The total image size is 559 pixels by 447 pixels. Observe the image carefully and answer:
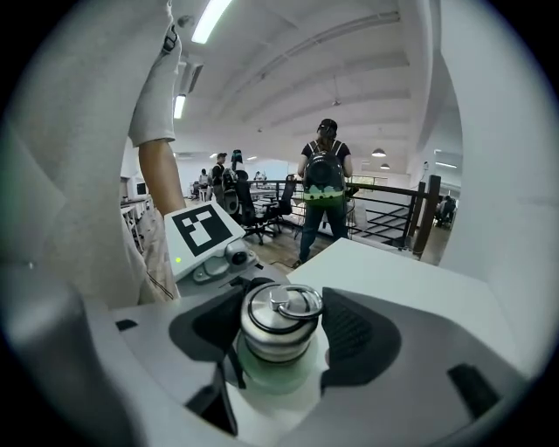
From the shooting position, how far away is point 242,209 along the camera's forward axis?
203.3cm

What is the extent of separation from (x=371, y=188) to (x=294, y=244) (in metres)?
1.557

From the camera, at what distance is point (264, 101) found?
330.2 centimetres

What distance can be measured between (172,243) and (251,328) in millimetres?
100

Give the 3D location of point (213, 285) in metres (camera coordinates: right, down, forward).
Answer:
(-0.073, 0.065, 0.123)

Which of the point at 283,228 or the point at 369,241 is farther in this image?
the point at 283,228

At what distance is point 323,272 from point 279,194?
124.47 inches

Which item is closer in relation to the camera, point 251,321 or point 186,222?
point 251,321

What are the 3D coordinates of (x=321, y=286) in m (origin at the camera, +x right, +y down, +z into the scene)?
(0.088, 0.141, 0.272)

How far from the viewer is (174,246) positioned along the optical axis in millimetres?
100

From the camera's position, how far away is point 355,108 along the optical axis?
3.052 metres

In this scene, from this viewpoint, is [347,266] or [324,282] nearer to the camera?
[324,282]

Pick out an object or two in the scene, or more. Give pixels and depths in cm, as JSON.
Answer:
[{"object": "lid", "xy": [277, 316], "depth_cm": 7.1}]

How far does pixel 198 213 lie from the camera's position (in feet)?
0.435

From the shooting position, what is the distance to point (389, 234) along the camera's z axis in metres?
2.127

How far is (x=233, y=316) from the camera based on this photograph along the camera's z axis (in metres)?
0.073

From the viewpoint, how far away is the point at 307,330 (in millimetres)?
73

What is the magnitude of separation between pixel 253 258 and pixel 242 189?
1.925m
